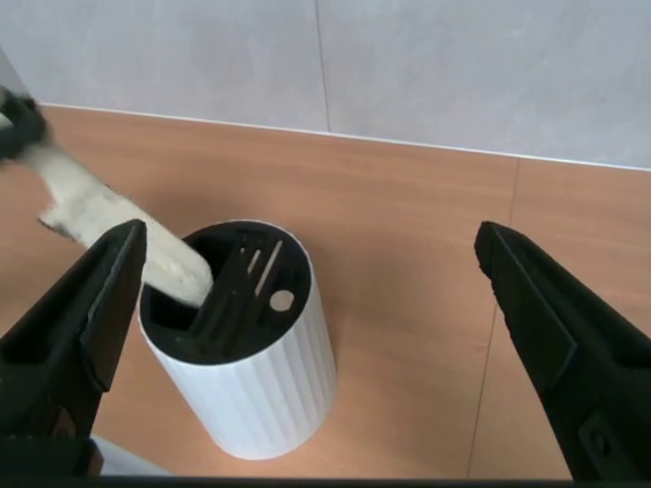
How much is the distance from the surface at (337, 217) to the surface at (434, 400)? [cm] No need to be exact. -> 29 cm
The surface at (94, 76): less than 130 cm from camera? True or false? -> True
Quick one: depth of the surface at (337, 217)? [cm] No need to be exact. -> 66 cm
